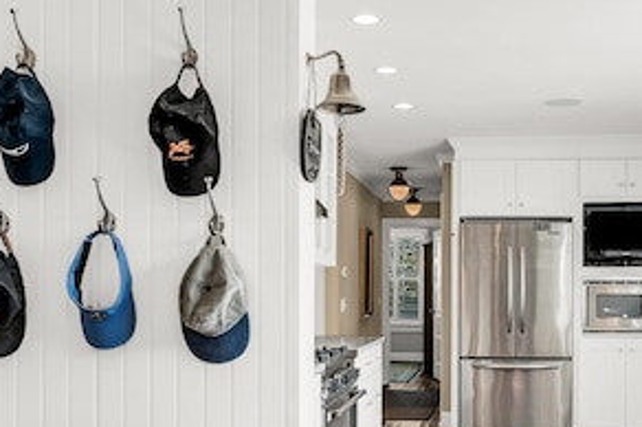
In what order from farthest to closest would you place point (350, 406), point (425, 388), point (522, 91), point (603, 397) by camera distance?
point (425, 388) → point (603, 397) → point (522, 91) → point (350, 406)

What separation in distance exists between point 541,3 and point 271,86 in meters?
1.99

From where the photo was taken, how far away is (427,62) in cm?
452

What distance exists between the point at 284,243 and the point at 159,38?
1.95 feet

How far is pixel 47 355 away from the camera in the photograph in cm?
210

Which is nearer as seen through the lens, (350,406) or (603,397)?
(350,406)

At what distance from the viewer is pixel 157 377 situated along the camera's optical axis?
2.03m

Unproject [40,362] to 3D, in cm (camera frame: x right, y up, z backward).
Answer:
(-70, -38, -211)

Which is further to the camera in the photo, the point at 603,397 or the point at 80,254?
the point at 603,397

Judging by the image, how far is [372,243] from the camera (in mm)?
10098

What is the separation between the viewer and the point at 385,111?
567 cm

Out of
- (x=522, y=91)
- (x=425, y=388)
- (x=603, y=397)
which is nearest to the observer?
(x=522, y=91)

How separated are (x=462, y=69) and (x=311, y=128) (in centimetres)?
277

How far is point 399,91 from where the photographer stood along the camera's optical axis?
513 centimetres

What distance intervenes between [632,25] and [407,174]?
4953 mm

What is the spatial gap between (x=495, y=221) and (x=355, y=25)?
2.82m

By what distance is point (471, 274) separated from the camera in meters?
6.34

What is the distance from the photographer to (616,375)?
604 centimetres

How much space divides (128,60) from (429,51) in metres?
2.49

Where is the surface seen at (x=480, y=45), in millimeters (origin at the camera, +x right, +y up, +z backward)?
(832, 865, -4183)

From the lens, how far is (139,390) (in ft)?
6.70

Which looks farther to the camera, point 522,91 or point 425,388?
point 425,388

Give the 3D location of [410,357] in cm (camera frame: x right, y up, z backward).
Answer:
(140, -225, -1237)
